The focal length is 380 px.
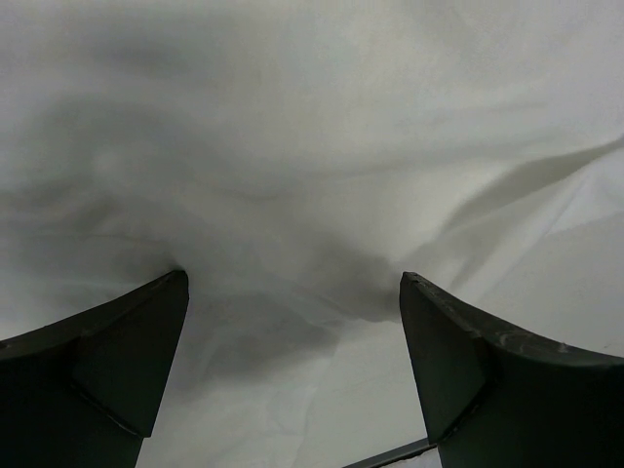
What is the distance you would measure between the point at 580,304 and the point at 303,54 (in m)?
0.25

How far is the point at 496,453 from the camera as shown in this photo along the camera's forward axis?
76 mm

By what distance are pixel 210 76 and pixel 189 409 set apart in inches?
6.09

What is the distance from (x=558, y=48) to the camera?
0.476ft

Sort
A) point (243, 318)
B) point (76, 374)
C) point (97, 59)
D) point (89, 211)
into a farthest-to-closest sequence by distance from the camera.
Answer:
point (243, 318), point (89, 211), point (97, 59), point (76, 374)

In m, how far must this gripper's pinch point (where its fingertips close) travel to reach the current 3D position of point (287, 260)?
0.01

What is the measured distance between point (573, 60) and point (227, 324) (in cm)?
17.8

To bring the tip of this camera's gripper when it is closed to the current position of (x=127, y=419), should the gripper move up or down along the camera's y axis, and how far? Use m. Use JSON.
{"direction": "down", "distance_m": 0.032}

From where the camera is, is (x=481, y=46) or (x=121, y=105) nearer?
(x=121, y=105)

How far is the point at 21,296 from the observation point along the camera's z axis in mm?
132

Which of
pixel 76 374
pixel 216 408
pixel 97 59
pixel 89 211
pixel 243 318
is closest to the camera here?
pixel 76 374

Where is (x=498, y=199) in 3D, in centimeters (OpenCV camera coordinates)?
(9.1, -1.8, 17.9)

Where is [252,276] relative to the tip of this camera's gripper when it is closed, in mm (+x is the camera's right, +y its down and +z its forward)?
(-16, -1, 8)

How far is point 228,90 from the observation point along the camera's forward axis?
117 millimetres

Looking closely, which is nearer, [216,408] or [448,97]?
[448,97]

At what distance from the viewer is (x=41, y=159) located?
11.2 cm

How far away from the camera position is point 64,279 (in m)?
0.13

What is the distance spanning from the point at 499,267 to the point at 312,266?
0.11 metres

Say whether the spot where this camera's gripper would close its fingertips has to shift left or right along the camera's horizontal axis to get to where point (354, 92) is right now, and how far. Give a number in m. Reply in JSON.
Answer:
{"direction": "right", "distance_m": 0.022}

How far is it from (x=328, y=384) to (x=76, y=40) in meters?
0.19

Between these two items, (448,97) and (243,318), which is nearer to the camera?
(448,97)

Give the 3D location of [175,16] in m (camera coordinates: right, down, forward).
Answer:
(-0.035, -0.060, 0.103)

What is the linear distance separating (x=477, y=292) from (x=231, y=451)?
0.543 feet

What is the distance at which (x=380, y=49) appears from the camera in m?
0.13

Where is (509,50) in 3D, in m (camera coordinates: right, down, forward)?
(0.075, -0.069, 0.139)

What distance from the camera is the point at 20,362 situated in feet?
0.21

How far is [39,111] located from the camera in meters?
0.10
